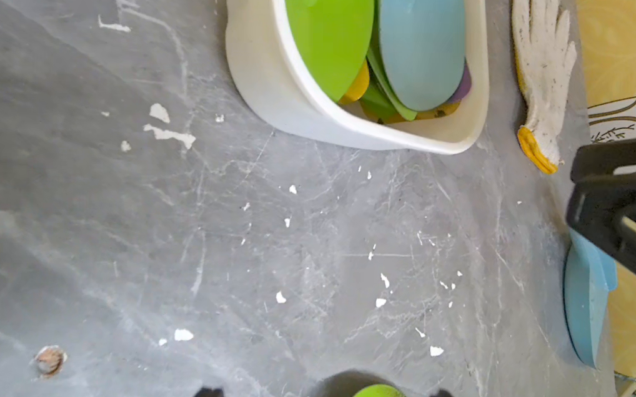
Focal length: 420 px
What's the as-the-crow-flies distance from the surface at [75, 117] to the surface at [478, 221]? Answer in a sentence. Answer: The segment joining the surface at [75, 117] and the surface at [478, 221] has a length of 0.313 m.
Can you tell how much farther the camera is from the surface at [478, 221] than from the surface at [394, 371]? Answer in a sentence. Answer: In this image, the surface at [478, 221] is behind the surface at [394, 371] by roughly 0.083 m.
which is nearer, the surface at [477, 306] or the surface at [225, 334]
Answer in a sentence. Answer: Out of the surface at [477, 306] and the surface at [225, 334], closest to the camera is the surface at [225, 334].
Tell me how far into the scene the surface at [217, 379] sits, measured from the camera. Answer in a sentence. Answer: Measured from the camera, the surface at [217, 379] is 0.202 m away.
